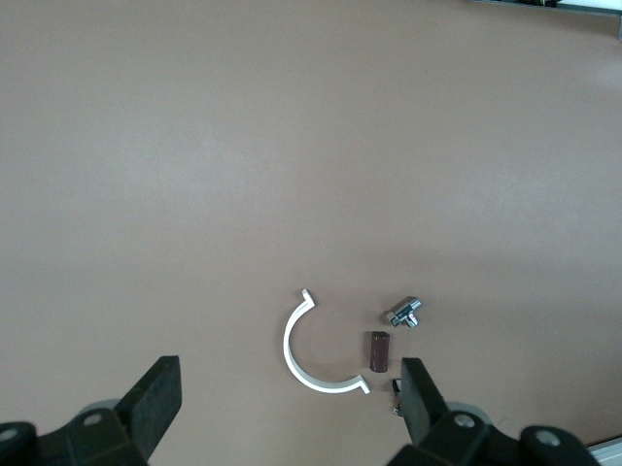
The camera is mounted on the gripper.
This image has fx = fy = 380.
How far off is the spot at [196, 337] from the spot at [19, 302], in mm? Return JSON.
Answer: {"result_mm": 300}
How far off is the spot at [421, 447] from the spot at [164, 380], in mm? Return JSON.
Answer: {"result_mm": 91}
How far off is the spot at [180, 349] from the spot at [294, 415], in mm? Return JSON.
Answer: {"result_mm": 225}
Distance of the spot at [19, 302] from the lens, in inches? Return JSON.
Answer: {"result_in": 24.5}
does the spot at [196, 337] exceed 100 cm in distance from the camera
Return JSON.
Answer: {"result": false}
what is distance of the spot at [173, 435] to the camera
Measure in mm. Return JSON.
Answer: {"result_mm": 643}
